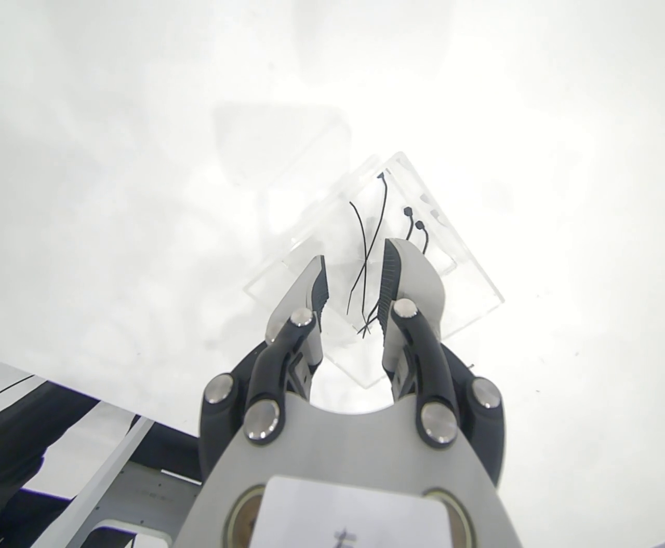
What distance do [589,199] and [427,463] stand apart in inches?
6.90

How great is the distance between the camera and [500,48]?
11.1cm

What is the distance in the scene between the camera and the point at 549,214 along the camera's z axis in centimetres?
14.3

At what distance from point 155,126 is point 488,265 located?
0.679ft

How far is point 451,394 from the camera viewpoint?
0.202 feet

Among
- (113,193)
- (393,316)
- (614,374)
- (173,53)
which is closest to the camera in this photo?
(393,316)

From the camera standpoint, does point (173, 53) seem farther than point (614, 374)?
No

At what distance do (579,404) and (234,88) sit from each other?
0.357m

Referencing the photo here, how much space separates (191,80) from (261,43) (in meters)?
0.038

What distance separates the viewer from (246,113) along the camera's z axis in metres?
0.116

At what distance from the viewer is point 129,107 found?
113mm

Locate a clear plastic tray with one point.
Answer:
[470, 283]

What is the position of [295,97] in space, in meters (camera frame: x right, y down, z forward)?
(-0.028, -0.079, 0.115)

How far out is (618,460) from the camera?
0.253m

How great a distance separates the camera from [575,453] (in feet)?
0.798

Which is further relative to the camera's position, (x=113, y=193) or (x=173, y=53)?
(x=113, y=193)

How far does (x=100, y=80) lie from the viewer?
10.9 centimetres

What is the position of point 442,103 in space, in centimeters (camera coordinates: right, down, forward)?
(4.6, -7.8, 11.8)
